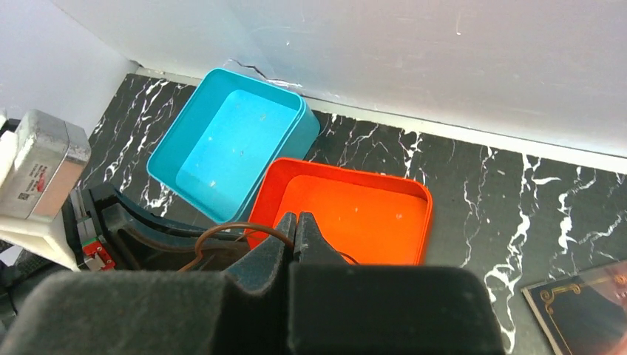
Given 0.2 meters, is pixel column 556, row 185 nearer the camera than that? no
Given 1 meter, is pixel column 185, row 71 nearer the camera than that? yes
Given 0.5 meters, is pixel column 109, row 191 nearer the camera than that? yes
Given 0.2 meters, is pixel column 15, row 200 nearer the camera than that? yes
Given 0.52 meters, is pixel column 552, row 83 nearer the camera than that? yes
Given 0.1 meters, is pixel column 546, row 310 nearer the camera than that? no
